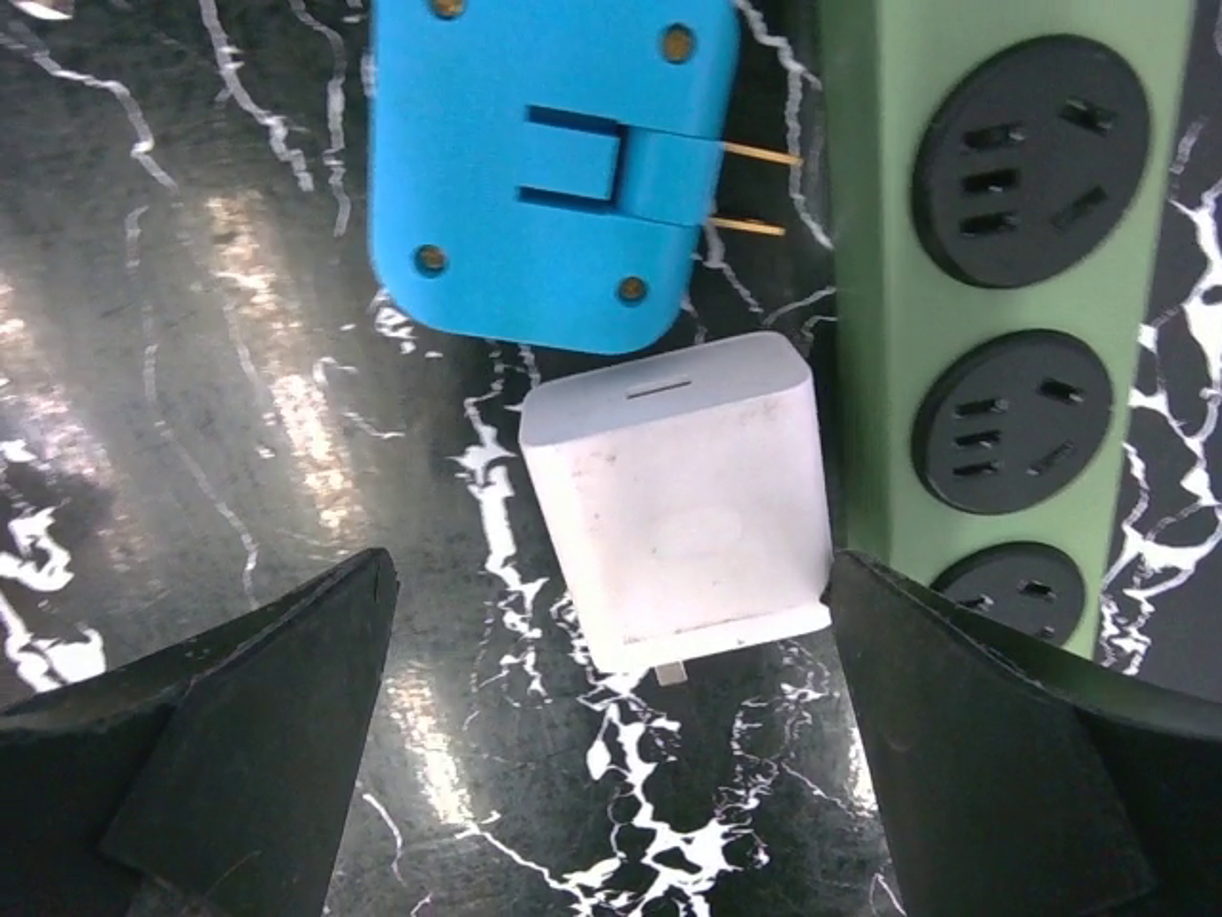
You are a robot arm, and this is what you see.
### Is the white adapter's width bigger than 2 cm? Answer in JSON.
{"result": true}

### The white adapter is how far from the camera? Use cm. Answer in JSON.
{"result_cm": 13.2}

